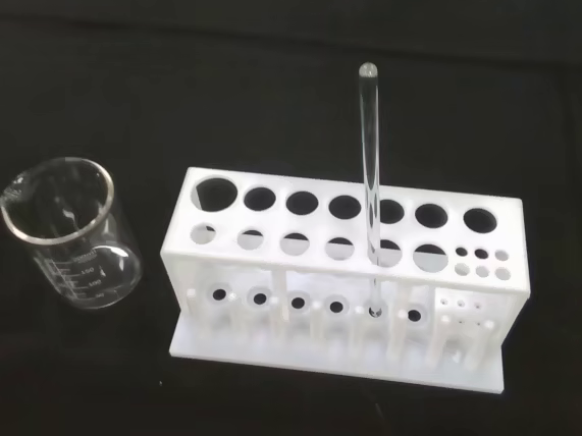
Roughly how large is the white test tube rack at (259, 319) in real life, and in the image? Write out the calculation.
True size ~ 22.5 cm
Edges: (164, 262), (527, 297)
Apparent size = sqrt((527 - 164)**2 + (297 - 262)**2) = 365 px
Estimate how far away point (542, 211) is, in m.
0.517
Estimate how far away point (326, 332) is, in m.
0.442
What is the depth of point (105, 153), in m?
0.545
